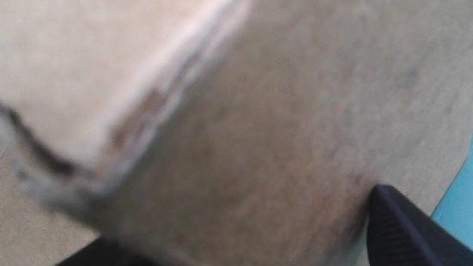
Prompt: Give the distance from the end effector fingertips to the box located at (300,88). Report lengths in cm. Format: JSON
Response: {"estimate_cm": 6.4}

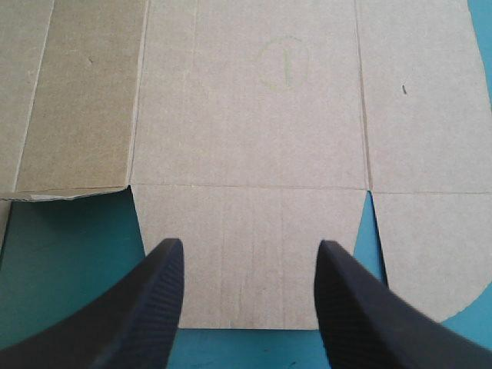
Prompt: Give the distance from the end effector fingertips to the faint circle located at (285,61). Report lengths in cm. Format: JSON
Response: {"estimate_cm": 24.0}

